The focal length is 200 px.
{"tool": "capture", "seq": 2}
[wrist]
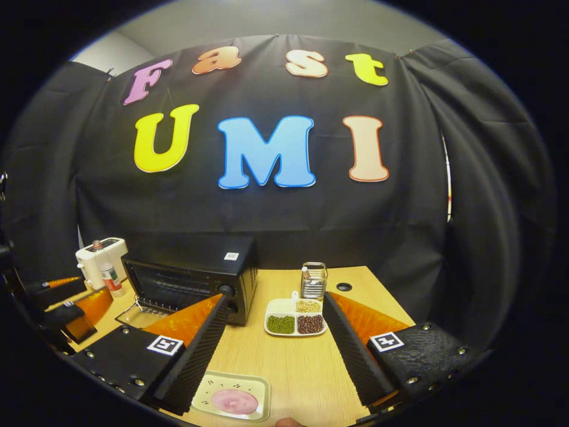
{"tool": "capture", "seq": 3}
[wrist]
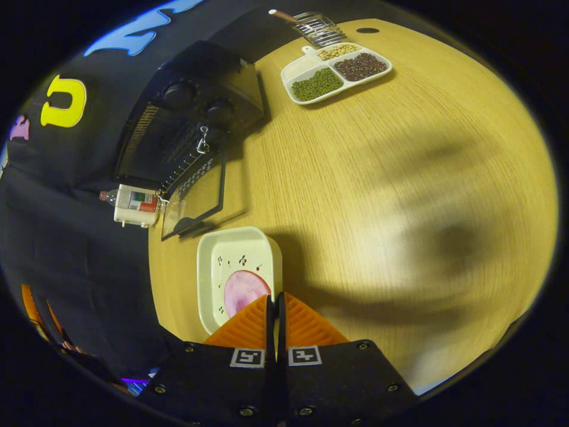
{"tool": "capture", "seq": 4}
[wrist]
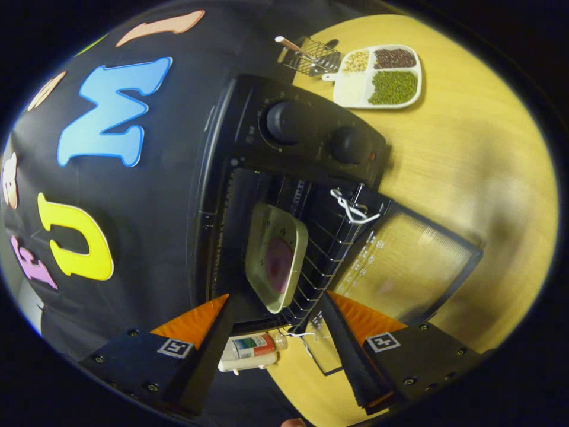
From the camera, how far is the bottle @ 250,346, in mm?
about 287 mm
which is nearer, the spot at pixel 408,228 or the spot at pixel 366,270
the spot at pixel 408,228
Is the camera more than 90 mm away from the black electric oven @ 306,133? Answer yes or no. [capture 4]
yes
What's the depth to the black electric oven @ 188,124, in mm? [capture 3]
about 337 mm
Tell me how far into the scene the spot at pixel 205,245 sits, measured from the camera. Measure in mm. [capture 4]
about 138 mm
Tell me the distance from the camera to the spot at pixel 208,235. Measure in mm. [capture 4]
about 137 mm
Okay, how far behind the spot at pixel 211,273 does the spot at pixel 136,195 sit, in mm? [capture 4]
about 192 mm
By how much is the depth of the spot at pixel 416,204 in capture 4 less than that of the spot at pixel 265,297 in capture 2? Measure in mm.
352 mm
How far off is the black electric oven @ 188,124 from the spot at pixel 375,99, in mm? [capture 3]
about 372 mm
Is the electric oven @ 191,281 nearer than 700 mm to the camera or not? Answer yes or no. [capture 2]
yes
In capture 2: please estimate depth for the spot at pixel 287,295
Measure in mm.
about 525 mm
